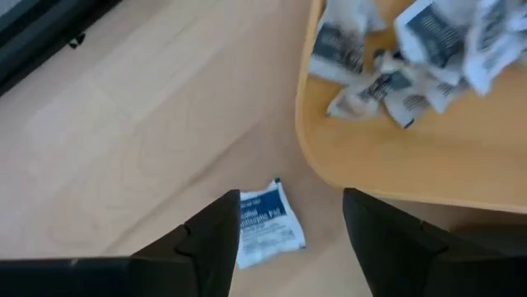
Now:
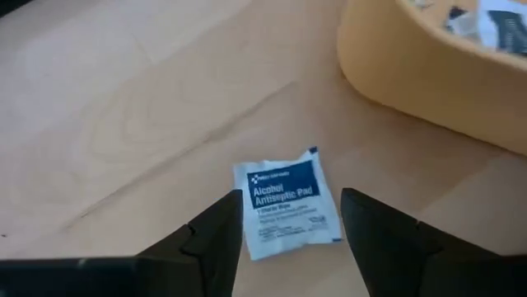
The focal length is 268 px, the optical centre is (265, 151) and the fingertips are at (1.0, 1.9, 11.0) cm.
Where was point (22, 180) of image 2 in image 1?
[48, 232]
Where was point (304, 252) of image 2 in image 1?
[278, 259]
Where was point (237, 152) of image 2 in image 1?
[218, 188]
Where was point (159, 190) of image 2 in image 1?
[160, 226]
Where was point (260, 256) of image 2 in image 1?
[245, 265]
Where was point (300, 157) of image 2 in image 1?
[268, 187]
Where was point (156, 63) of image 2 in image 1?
[138, 123]
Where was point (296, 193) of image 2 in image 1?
[268, 215]
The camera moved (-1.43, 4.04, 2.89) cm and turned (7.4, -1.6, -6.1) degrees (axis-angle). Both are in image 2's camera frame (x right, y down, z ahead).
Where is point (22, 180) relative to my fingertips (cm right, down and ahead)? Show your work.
Match in image 1: (48, 232)
Lens distortion: small
With the camera's turn undone = (48, 232) rotated by (-7.4, 1.6, 6.1) degrees = (42, 245)
Shift in y = 245 − 180 = 65 px
Pixels from centre = 245 − 151 = 94 px
Depth = (focal length × move down − pixels from centre × move ahead) / shift = (268 × 4.04 − 94 × 2.89) / 65 = (1082.72 − 271.66) / 65 = 811.06 / 65 = 12.5 cm
Right of the camera ≈ -11.5 cm
Down from the camera ≈ 1.4 cm
Offset = (right, down, depth) − fingertips = (-11.5, 1.4, 12.5) − (1.0, 1.9, 11.0) = (-12.5, -0.5, 1.5) cm
Between the fingers? no
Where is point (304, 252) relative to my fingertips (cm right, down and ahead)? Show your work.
Match in image 1: (278, 259)
Lens distortion: small
With the camera's turn undone = (278, 259) rotated by (-7.4, 1.6, 6.1) degrees = (272, 303)
Shift in y = 303 − 252 = 51 px
Pixels from centre = 303 − 151 = 152 px
Depth = (focal length × move down − pixels from centre × move ahead) / shift = (268 × 4.04 − 152 × 2.89) / 51 = (1082.72 − 439.28) / 51 = 643.44 / 51 = 12.6 cm
Right of the camera = (x − centre x) × depth / focal length = (304 − 265) × 12.6 / 268 = 1.8 cm
Down from the camera = (y − centre y) × depth / focal length = (252 − 151) × 12.6 / 268 = 4.7 cm
Offset = (right, down, depth) − fingertips = (1.8, 4.7, 12.6) − (1.0, 1.9, 11.0) = (0.8, 2.8, 1.6) cm
Between the fingers? no
